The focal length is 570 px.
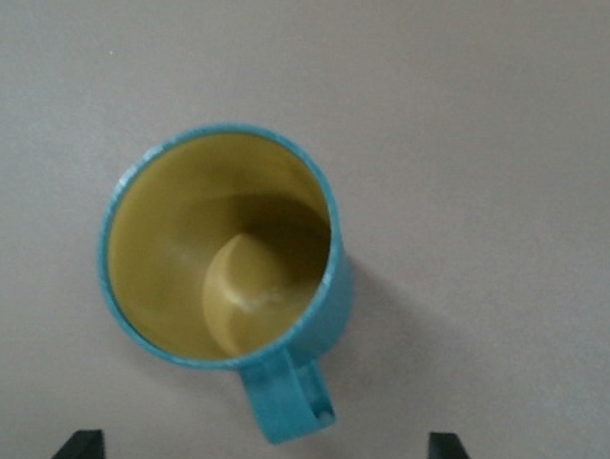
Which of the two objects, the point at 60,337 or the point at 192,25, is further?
the point at 192,25

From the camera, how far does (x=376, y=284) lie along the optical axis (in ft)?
0.880

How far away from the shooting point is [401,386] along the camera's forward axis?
0.252 meters

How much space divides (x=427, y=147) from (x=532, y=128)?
52mm

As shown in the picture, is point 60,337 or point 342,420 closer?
point 342,420

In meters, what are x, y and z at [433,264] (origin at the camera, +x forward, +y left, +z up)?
(0.267, -0.061, -0.017)

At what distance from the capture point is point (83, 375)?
27.8 cm

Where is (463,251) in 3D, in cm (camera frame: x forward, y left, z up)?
(26.7, -7.5, -1.0)

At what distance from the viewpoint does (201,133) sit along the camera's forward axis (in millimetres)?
195

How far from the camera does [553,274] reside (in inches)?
10.09

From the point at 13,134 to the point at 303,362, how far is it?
9.12 inches

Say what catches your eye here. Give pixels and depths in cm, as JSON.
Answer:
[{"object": "cup", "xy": [223, 244], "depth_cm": 27.7}]

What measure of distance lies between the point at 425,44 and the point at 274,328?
6.69 inches

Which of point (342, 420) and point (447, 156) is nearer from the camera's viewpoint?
point (342, 420)

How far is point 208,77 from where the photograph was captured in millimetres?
321

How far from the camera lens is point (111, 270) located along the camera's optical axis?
0.624ft

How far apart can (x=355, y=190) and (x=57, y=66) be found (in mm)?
200

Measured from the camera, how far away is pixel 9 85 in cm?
34.3
